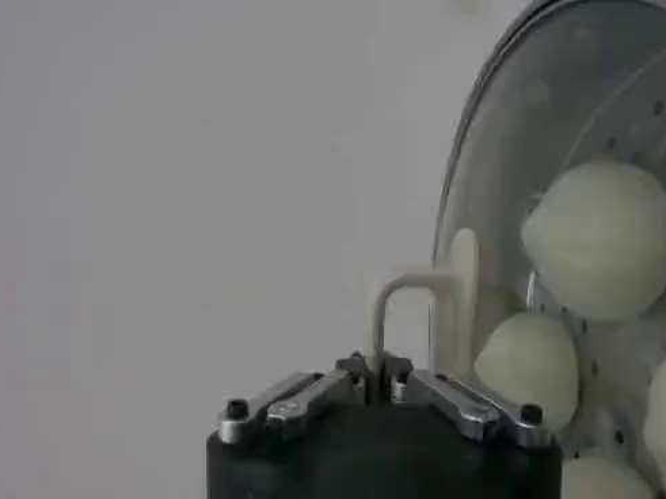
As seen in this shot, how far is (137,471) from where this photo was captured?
0.51 m

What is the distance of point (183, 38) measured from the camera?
0.53m

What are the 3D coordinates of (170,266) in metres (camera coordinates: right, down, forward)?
(-0.183, 0.019, 0.513)

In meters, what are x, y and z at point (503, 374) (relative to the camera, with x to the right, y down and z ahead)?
(0.107, 0.078, 0.273)

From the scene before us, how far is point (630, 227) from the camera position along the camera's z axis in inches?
7.54

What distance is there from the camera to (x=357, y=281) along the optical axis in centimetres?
50.5

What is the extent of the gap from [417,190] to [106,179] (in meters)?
0.35

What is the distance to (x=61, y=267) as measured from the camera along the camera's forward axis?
0.52 meters

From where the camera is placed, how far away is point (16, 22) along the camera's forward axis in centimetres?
53.2

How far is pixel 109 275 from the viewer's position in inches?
20.27

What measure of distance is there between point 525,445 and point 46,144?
0.58 m

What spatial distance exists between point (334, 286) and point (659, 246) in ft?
1.14

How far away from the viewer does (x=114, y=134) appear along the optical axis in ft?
1.71

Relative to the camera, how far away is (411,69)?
51.6 centimetres

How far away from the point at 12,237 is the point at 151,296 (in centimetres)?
17.0

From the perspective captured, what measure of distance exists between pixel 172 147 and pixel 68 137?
0.393 ft

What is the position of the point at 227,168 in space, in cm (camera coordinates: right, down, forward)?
(-11.9, -9.2, 51.6)

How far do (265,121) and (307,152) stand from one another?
2.36 inches
